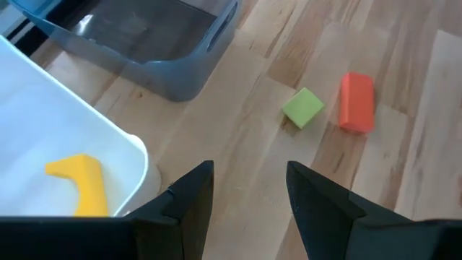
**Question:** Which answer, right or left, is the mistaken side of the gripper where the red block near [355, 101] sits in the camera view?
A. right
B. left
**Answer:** B

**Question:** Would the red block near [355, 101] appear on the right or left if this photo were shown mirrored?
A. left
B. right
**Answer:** A

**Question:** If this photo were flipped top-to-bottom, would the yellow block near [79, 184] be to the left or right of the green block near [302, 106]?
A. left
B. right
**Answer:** A

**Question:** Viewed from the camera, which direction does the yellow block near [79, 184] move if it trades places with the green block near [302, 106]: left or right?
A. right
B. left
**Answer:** A

